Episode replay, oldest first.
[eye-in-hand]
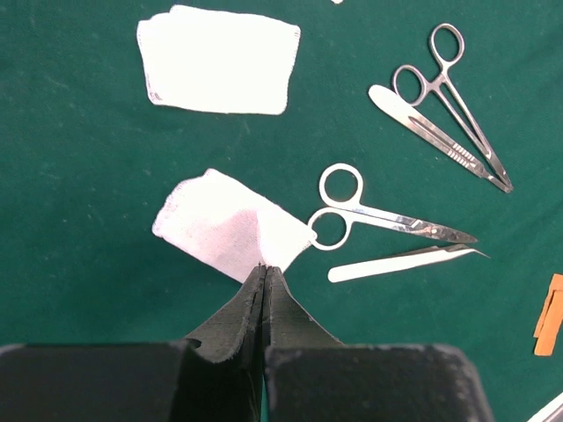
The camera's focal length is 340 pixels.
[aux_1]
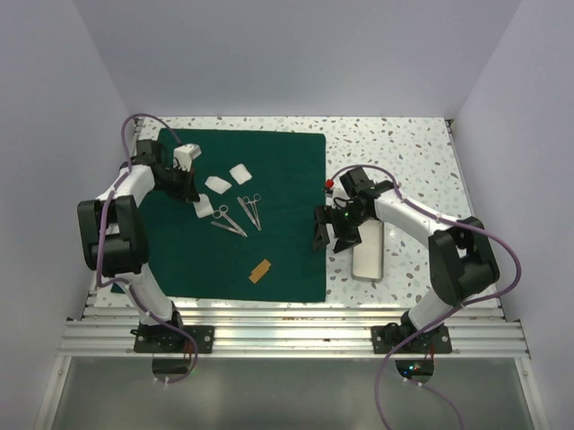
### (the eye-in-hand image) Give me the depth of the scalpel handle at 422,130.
The scalpel handle at 422,130 appears at a camera distance of 21.7 centimeters.

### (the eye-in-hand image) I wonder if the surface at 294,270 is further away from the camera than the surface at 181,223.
Yes.

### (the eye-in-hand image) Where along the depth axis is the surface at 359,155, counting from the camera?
Relative to the camera, the surface at 359,155 sits at a depth of 20.7 centimeters.

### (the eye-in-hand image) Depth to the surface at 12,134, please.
Looking through the camera, the surface at 12,134 is about 15.2 centimeters away.

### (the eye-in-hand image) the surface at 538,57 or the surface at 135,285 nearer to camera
From the camera's viewpoint, the closer of the surface at 538,57 and the surface at 135,285 is the surface at 135,285.

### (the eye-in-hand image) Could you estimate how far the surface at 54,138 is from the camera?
Relative to the camera, the surface at 54,138 sits at a depth of 15.7 centimeters.

